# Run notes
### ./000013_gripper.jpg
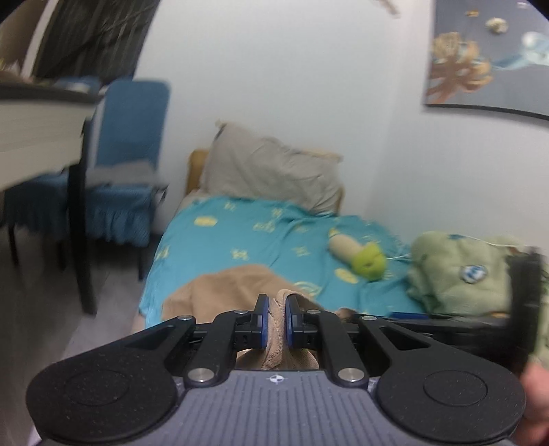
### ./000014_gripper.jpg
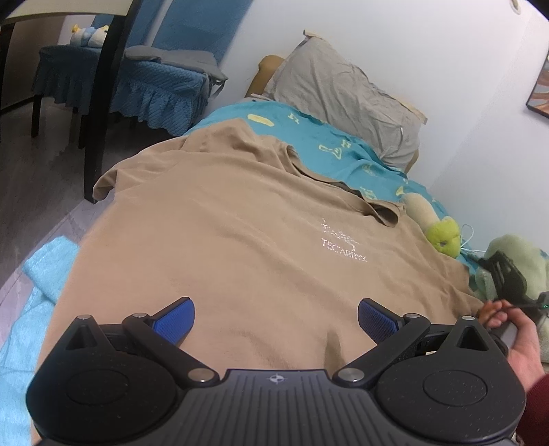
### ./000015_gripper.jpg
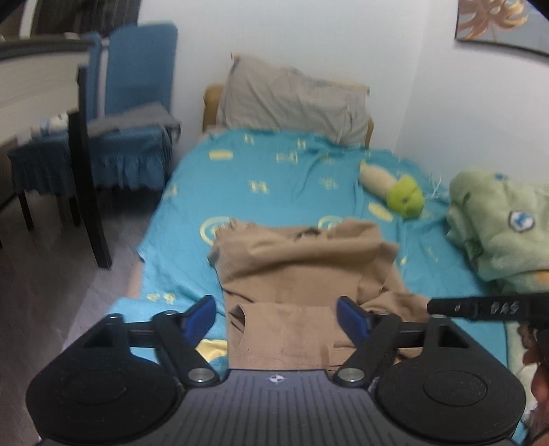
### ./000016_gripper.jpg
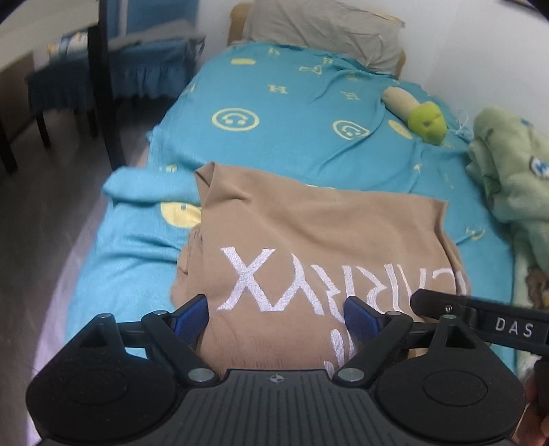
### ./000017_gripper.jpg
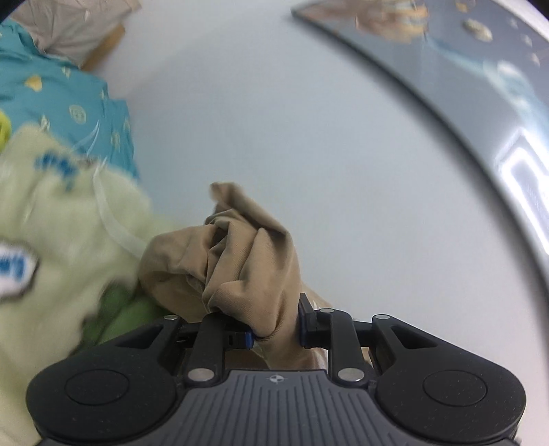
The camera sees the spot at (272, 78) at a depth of sixty-four centimetres.
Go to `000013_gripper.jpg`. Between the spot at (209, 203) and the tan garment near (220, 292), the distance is sixty centimetres.
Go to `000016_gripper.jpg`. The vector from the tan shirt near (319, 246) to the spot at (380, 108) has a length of fifty-four centimetres.
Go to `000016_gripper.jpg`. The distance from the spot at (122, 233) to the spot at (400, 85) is one hundred thirteen centimetres.
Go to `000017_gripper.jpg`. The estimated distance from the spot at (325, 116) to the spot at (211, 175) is thirty-two centimetres.
